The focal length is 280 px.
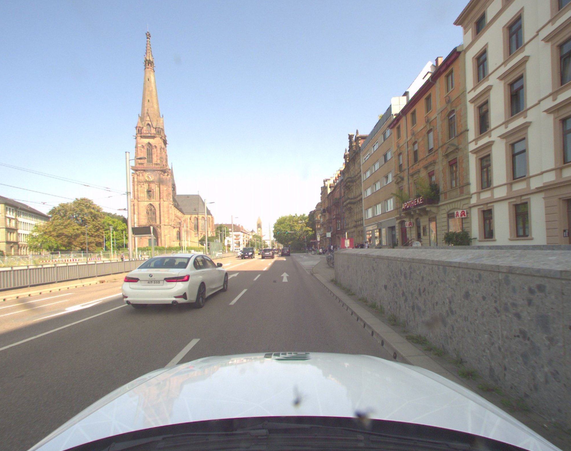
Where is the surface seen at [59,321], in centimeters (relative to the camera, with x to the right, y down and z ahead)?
(-507, 214, 608)

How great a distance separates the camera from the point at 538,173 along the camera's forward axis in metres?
14.7

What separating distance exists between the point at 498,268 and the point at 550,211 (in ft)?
51.4

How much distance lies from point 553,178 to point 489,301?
15776 millimetres

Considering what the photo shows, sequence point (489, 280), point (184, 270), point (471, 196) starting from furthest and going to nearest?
1. point (471, 196)
2. point (184, 270)
3. point (489, 280)

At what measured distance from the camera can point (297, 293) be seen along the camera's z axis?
9514mm

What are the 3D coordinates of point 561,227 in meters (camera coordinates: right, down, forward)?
(13.12, 0.12, 13.39)

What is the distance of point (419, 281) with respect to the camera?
4.24 meters

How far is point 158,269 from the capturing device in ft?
20.3

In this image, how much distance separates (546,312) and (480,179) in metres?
20.6

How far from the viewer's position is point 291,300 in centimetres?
838

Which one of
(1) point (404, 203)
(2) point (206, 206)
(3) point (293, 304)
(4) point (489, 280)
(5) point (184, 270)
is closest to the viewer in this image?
(4) point (489, 280)

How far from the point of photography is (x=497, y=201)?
17.5 m

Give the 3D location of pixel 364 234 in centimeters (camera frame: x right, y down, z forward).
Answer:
(1305, 158, 4628)

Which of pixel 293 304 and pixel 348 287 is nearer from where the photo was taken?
pixel 293 304

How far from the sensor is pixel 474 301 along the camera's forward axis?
3001mm

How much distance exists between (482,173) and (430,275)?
63.3ft

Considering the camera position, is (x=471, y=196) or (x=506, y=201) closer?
(x=506, y=201)

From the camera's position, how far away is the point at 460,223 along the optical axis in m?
22.4

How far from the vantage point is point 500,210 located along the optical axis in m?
17.3

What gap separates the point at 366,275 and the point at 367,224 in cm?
3924

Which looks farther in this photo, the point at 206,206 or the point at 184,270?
the point at 206,206

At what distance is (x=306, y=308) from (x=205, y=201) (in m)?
36.2
